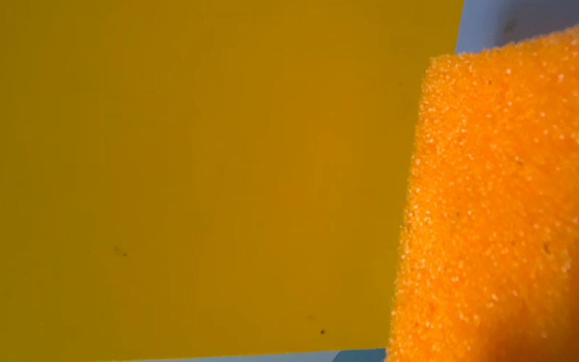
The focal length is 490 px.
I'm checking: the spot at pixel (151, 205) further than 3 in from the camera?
yes
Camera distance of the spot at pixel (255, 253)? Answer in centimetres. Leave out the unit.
16.6
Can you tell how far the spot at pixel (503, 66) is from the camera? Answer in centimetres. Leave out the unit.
9.6
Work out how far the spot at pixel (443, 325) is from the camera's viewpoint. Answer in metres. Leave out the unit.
0.109
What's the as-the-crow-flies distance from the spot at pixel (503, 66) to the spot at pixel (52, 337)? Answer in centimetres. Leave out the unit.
13.7
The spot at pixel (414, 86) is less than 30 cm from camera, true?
yes
